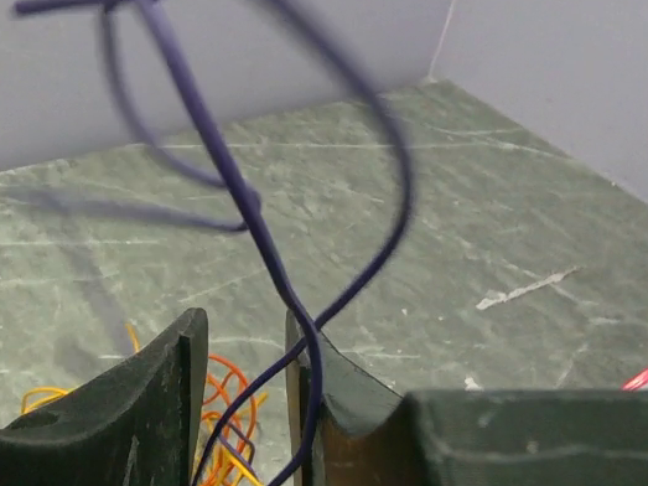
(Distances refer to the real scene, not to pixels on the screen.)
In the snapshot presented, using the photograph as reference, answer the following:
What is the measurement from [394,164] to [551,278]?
161 millimetres

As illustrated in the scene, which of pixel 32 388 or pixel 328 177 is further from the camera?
pixel 328 177

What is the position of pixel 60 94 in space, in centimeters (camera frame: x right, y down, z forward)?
(-21.6, -12.1, 42.1)

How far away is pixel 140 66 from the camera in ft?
1.462

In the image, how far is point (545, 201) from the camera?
1.538 ft

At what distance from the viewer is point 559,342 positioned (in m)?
0.351

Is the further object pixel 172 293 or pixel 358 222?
pixel 358 222

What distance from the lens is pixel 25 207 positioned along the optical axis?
0.378m

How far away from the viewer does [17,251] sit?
0.344 metres

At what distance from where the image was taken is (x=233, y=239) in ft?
1.253

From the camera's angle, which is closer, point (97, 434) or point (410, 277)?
point (97, 434)

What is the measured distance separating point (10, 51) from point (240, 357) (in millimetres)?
291

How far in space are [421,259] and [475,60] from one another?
0.314 meters

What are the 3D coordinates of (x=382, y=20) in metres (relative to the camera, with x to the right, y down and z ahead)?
(0.058, -0.229, 0.569)

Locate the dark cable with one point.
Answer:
(267,244)

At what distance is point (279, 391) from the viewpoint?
0.964 ft

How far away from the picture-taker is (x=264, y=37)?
501mm

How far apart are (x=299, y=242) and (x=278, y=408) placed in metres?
0.137
